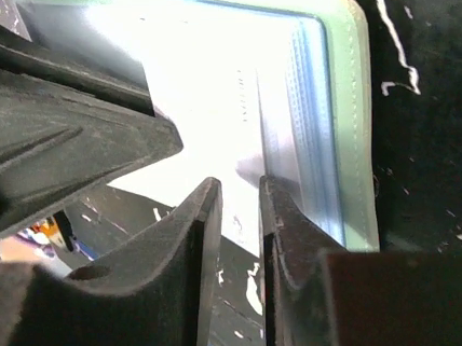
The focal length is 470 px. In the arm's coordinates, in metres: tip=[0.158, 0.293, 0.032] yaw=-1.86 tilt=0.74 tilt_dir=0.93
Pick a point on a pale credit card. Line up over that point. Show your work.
Pale credit card: pixel (214, 106)
Going straight down, the gripper lands at: (277, 154)
Error right in the image ≈ -0.017 m
Error up in the image ≈ 0.019 m
Image right, in the arm's axes = (cos(yaw), sin(yaw)) = (cos(-1.86), sin(-1.86)) = (-0.285, -0.958)
Image up, in the arm's axes = (-sin(yaw), cos(yaw)) = (0.958, -0.285)
Move = error right · image right + error up · image up = -0.017 · (-0.285, -0.958) + 0.019 · (0.958, -0.285) = (0.023, 0.011) m
Target = tip + move = (0.158, 0.293) + (0.023, 0.011) = (0.181, 0.304) m
Length of the move = √(0.023² + 0.011²) = 0.025 m
Lined up to begin with (within 0.02 m)? 0.025 ≥ 0.02, so no
